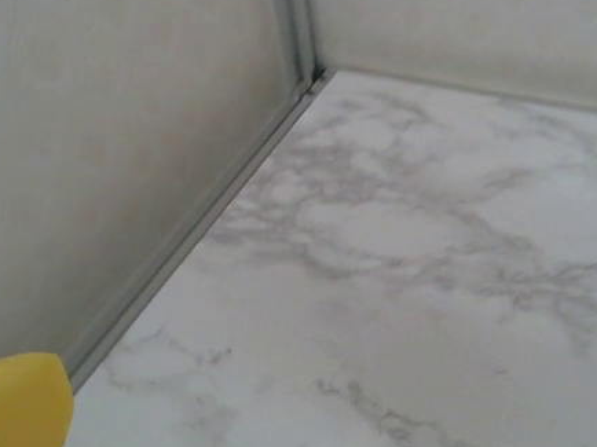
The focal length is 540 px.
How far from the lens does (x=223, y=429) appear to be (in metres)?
0.322

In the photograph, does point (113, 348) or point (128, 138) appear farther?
point (128, 138)

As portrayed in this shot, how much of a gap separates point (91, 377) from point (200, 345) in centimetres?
7.3

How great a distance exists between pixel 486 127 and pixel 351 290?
0.698ft

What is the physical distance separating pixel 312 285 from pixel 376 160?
0.462 ft

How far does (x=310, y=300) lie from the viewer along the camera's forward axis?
1.230 feet

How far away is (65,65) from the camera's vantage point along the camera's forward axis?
14.15 inches

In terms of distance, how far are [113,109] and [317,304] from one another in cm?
20.8

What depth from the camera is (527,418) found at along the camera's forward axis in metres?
0.295

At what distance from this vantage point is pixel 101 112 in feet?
1.299

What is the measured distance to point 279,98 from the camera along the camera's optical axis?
60.7 cm

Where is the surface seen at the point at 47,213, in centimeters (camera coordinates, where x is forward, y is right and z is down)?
(37.8, -17.2, -0.7)

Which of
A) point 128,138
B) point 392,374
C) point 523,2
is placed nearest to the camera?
point 392,374

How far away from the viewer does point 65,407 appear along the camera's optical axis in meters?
0.098

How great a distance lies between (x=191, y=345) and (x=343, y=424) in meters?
0.117

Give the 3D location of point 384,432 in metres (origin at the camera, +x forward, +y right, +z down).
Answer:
(0.304, 0.049, 0.120)

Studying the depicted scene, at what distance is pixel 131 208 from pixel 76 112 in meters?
0.096

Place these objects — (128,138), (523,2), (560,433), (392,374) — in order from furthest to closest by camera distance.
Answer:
(523,2) > (128,138) > (392,374) > (560,433)

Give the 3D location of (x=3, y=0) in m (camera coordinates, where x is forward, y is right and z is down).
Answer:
(0.313, -0.167, -0.127)

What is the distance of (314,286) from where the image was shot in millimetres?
383

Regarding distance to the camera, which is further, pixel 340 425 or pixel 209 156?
pixel 209 156

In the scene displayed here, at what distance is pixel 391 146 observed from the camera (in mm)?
474

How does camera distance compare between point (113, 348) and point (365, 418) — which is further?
point (113, 348)
